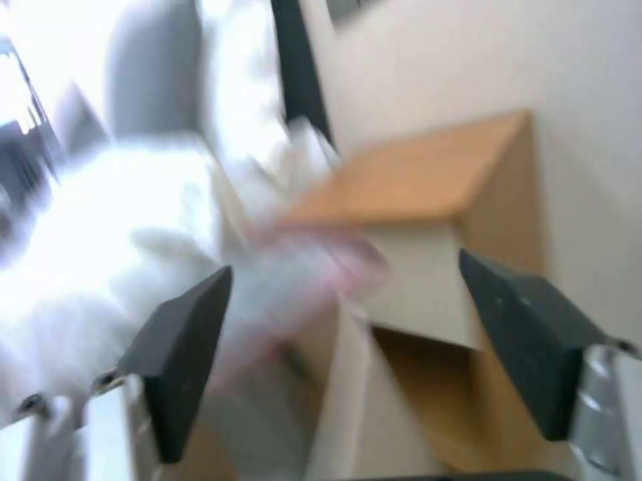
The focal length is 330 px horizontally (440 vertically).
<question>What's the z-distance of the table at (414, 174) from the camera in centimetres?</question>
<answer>around 53.3 cm</answer>
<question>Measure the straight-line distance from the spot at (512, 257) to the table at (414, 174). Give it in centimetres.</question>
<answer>around 18.3 cm</answer>
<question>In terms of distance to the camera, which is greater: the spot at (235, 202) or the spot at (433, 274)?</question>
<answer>the spot at (235, 202)</answer>
